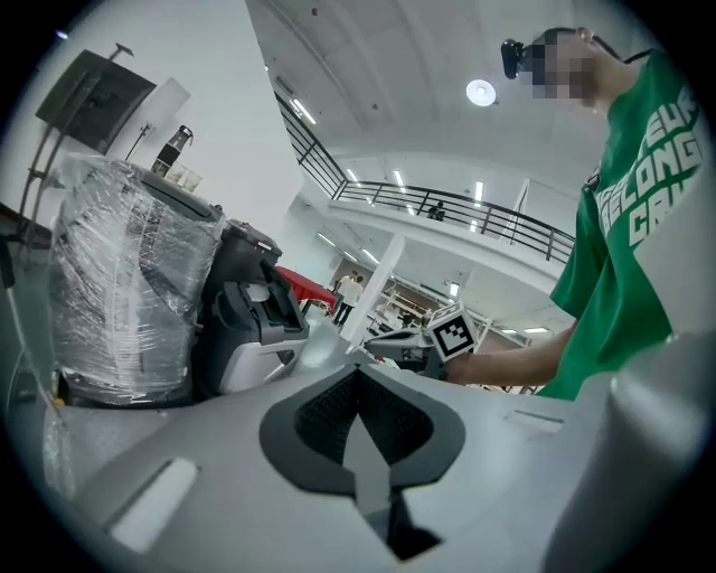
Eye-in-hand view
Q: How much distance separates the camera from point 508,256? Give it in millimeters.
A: 2185 mm
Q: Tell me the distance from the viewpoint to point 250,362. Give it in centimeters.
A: 75.6 cm
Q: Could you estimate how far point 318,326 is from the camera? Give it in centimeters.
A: 334.2 cm
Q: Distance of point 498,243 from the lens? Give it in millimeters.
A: 2263 mm
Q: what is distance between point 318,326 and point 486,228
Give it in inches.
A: 147.0 in
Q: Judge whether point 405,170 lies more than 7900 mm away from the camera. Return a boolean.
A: false
